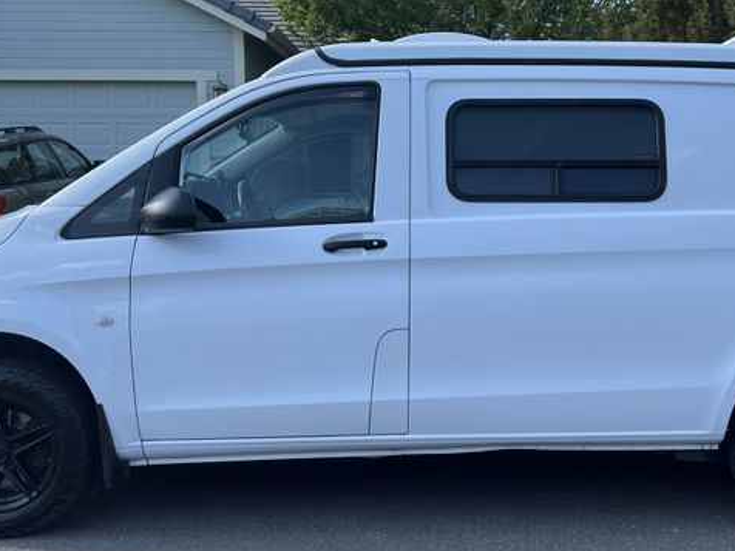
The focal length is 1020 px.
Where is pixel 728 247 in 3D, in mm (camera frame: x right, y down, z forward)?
(1503, -115, 4155)

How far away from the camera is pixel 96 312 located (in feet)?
13.9

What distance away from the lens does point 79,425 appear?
170 inches

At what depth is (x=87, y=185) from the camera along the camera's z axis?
4.32m

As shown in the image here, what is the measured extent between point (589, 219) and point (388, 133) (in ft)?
3.00

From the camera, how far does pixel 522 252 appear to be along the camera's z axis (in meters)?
4.15

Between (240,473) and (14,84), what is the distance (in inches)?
429

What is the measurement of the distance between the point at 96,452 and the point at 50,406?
30 centimetres

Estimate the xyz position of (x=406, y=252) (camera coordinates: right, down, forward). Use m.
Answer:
(0.16, -0.10, 4.15)

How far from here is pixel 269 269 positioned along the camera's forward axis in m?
4.19

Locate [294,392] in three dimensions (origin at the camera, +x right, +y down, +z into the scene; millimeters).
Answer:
(-299, 481, 4243)

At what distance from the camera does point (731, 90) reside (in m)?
4.27

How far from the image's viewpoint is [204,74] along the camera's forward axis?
567 inches

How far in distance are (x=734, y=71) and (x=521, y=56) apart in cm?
93

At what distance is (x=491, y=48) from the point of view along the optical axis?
170 inches

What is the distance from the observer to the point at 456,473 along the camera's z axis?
5.21 meters

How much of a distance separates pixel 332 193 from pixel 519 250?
82cm

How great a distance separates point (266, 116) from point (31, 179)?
5601mm
